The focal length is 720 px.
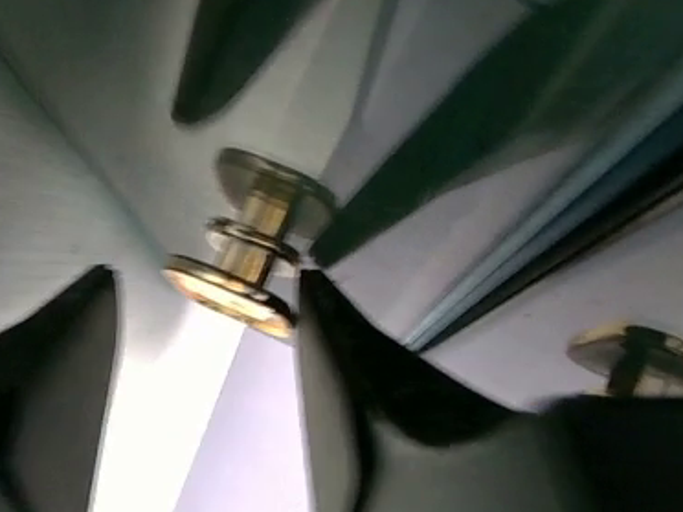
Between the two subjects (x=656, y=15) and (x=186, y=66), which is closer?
(x=656, y=15)

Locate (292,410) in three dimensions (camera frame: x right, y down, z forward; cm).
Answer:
(-3.8, 11.6, 55.6)

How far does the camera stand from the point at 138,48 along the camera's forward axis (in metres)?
0.093

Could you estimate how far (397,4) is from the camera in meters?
0.069

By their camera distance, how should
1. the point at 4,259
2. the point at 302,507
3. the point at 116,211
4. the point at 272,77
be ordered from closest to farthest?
the point at 272,77 < the point at 4,259 < the point at 116,211 < the point at 302,507

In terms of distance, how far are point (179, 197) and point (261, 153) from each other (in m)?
0.048

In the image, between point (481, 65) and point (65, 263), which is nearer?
point (481, 65)

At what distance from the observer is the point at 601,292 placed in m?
0.126

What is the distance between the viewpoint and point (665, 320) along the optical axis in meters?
0.129

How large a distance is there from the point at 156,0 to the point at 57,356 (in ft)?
0.156

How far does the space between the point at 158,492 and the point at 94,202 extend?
30.0 cm

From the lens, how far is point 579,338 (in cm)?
15.1

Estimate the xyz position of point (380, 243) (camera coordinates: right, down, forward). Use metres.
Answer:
(0.007, -0.003, 0.136)

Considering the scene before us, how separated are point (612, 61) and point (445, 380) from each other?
0.041 metres

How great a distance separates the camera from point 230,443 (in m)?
0.555

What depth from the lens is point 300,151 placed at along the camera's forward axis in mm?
109

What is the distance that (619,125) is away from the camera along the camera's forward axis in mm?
79

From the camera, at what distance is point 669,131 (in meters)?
0.078

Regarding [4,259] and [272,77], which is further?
[4,259]

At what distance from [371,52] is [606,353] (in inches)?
3.89

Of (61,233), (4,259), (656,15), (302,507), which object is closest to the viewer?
(656,15)

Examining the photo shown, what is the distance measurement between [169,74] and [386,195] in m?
0.039

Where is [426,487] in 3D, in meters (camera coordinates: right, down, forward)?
(0.005, 0.015, 0.051)
